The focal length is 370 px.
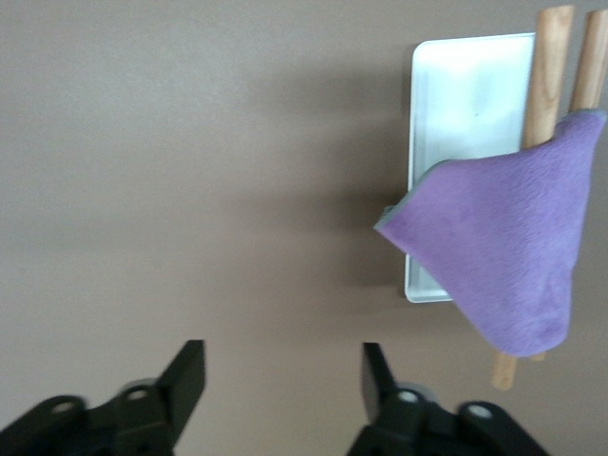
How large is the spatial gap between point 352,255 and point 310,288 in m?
0.056

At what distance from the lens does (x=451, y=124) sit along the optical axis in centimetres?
31.7

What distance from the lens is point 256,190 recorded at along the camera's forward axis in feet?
1.118

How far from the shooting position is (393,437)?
0.088 meters

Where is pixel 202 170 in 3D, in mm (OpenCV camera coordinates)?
(-95, -56, 334)

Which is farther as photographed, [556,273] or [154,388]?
[556,273]

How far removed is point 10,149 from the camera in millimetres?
326

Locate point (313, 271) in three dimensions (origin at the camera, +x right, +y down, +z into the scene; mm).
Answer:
(7, 39, 370)

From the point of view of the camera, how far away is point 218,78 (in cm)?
30.7

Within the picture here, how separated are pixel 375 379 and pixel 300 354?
295mm

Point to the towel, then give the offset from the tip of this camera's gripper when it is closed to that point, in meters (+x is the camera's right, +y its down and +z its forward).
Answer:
(503, 256), offset (0.128, -0.047, 0.056)

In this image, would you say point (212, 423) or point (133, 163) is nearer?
point (133, 163)

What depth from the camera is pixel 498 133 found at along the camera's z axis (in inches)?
12.59

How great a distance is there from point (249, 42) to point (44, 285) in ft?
1.033

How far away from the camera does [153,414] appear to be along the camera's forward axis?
101mm

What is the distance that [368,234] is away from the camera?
0.357 metres

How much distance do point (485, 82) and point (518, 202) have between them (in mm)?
152

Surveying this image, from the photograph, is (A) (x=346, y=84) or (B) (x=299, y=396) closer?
(A) (x=346, y=84)
